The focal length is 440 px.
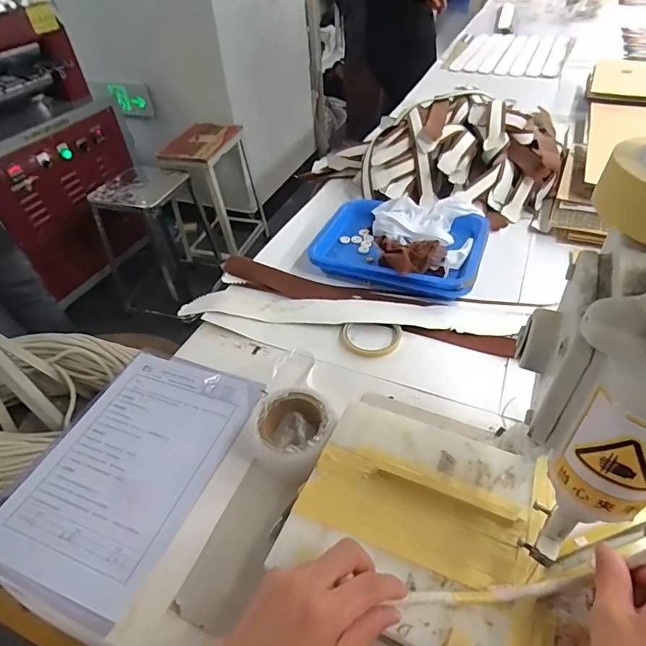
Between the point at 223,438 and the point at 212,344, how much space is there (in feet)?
0.524

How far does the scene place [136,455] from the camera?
0.537 meters

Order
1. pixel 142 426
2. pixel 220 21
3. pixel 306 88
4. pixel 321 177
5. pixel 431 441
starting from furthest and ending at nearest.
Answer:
1. pixel 306 88
2. pixel 220 21
3. pixel 321 177
4. pixel 142 426
5. pixel 431 441

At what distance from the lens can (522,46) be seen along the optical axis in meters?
1.638

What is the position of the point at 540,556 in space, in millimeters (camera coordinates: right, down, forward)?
(167, 180, 338)

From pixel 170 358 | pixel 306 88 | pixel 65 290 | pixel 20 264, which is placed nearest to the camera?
pixel 170 358

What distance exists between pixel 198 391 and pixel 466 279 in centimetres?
43.8

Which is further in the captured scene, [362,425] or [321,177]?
[321,177]

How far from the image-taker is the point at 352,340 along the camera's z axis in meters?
0.655

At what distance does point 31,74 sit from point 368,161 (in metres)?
1.316

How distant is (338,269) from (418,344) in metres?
0.198

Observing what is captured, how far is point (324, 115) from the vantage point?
2380mm

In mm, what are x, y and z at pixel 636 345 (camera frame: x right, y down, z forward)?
(140, 10, 195)

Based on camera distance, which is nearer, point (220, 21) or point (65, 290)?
point (220, 21)

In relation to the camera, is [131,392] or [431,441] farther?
[131,392]

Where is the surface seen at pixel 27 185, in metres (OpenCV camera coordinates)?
(-0.961, -0.447, 1.423)

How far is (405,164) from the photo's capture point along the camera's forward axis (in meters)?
0.909

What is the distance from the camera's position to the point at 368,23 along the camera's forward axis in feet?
6.099

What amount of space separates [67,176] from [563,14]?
2.089 meters

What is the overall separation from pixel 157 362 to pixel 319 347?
0.786ft

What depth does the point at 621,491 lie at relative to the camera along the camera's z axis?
247 mm

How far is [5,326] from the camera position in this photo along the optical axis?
1.296 m

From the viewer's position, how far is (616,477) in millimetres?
240
